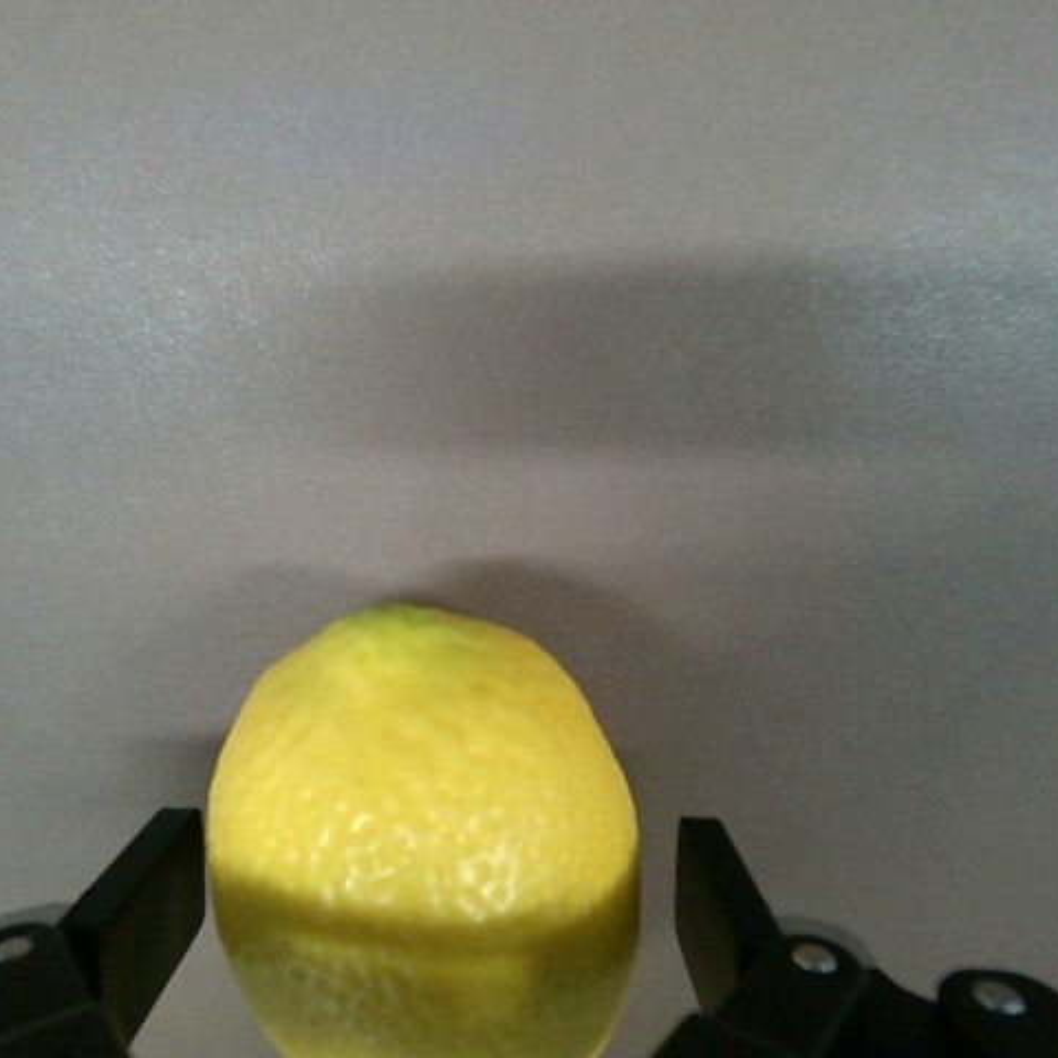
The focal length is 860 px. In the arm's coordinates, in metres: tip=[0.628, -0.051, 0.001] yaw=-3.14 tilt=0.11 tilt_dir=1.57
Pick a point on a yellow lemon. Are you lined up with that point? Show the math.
Yellow lemon: pixel (424, 827)
Where the gripper would land: (440, 857)
Error right in the image ≈ 0.002 m
Error up in the image ≈ 0.037 m
Image right, in the arm's axes = (cos(yaw), sin(yaw)) = (cos(-3.14), sin(-3.14)) = (-1.000, -0.002)
Image up, in the arm's axes = (-sin(yaw), cos(yaw)) = (0.002, -1.000)
Move = error right × image right + error up × image up = 0.002 × (-1.000, -0.002) + 0.037 × (0.002, -1.000) = (-0.002, -0.037) m
Goal = tip + move = (0.628, -0.051) + (-0.002, -0.037) = (0.626, -0.088) m
Length of the move = √((-0.002)² + (-0.037)²) = 0.037 m
Lined up (within 0.02 m)? 0.037 ≥ 0.02, so no
